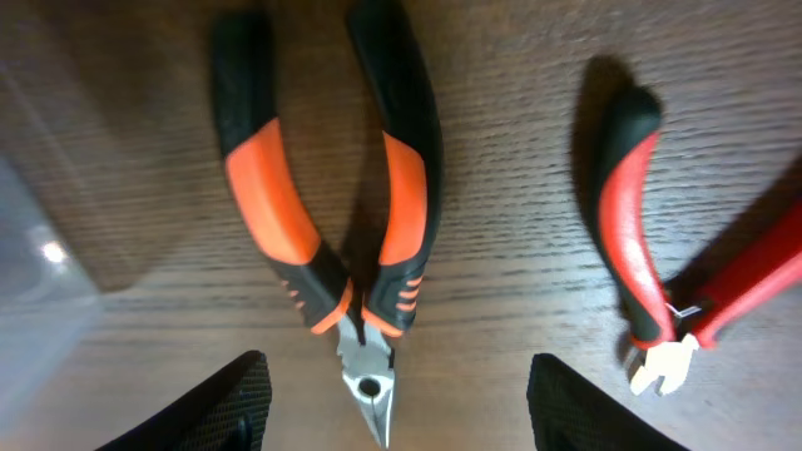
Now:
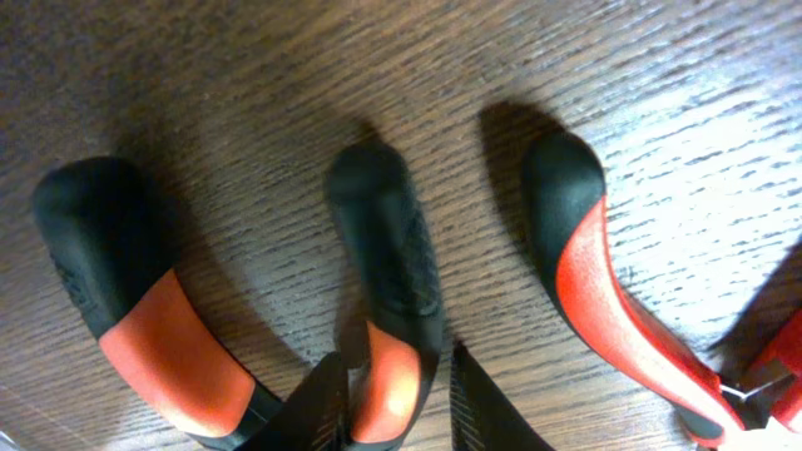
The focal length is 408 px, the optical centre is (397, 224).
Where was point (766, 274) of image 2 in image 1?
[717, 231]
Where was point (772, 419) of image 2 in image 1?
[689, 336]
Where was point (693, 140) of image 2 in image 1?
[709, 119]
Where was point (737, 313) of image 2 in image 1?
[689, 258]
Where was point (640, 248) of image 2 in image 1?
[649, 190]
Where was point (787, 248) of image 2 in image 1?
[736, 214]
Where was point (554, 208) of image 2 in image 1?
[623, 133]
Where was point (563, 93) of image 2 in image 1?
[646, 62]
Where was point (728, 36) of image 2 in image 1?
[754, 55]
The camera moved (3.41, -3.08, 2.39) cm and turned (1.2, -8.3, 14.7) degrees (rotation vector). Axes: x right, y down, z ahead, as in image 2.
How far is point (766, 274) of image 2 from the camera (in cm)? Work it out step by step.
Match in image 1: (717, 231)
Lens distortion: small
Corrected for the turn = (717, 231) rotated by (-1.2, 8.3, -14.7) degrees = (815, 140)
Shift in y = 140 − 274 = -134 px
Pixels from centre = 140 − 224 = -84 px
Depth = (focal length × move down − pixels from centre × move ahead) / shift = (408 × (-3.08) − (-84) × 2.39) / (-134) = (-1256.64 − (-200.76)) / (-134) = -1055.88 / (-134) = 7.9 cm
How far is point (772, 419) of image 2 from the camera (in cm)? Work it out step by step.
Match in image 1: (689, 336)
Lens distortion: small
Corrected for the turn = (689, 336) rotated by (-1.2, 8.3, -14.7) degrees = (815, 264)
Shift in y = 264 − 419 = -155 px
Pixels from centre = 264 − 224 = 40 px
Depth = (focal length × move down − pixels from centre × move ahead) / shift = (408 × (-3.08) − 40 × 2.39) / (-155) = (-1256.64 − 95.6) / (-155) = -1352.24 / (-155) = 8.7 cm
